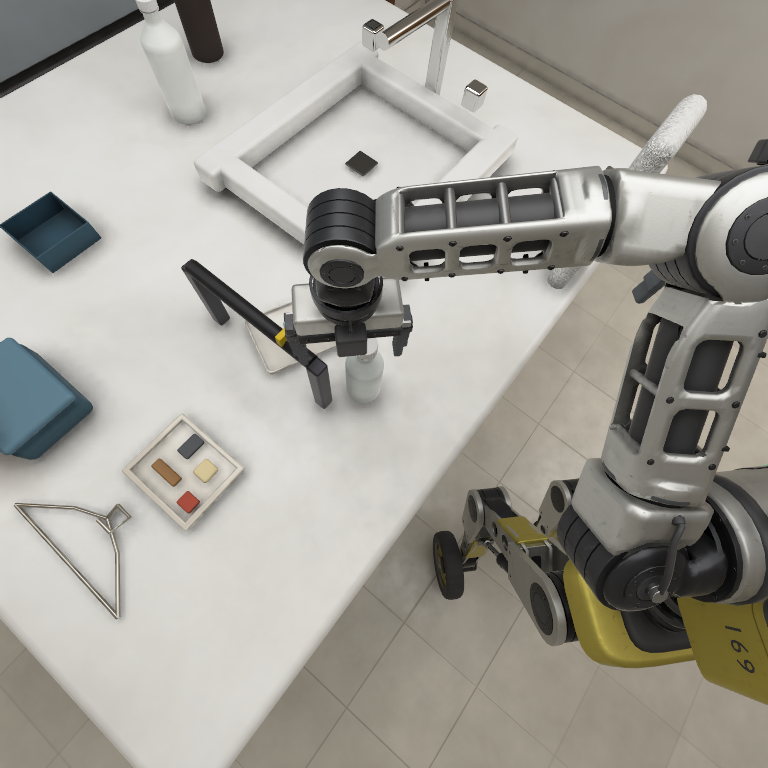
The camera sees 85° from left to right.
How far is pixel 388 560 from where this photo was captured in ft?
4.83

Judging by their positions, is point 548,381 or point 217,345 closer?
point 217,345

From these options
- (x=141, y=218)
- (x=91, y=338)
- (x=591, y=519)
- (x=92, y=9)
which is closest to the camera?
(x=591, y=519)

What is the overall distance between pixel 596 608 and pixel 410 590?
2.967 ft

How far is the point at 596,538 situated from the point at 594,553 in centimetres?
1.4

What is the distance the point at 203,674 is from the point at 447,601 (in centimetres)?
103.9

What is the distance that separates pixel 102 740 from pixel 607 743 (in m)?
1.56

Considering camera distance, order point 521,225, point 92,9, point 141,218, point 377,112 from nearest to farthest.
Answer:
point 521,225
point 141,218
point 377,112
point 92,9

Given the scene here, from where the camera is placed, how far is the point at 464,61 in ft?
3.54

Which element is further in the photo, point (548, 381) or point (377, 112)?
point (548, 381)

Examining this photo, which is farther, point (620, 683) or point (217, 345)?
point (620, 683)

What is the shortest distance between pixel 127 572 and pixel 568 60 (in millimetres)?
3004

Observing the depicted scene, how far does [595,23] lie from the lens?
2.10m

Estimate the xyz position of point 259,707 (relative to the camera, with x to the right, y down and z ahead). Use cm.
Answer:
(-17.1, 44.5, 57.3)

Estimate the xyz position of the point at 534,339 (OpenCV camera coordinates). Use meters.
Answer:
(0.291, -0.086, 0.807)

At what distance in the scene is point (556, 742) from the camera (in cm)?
132.0

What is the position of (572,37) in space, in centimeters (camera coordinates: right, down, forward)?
(99.9, -183.7, 220.8)

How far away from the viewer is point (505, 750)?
1.30 meters

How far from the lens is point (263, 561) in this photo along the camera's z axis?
636mm

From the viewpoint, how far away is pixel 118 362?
73.0 cm

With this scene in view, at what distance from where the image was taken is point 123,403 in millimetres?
706

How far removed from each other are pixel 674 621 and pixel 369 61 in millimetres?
1225

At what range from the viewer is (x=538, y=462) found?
1.63 m
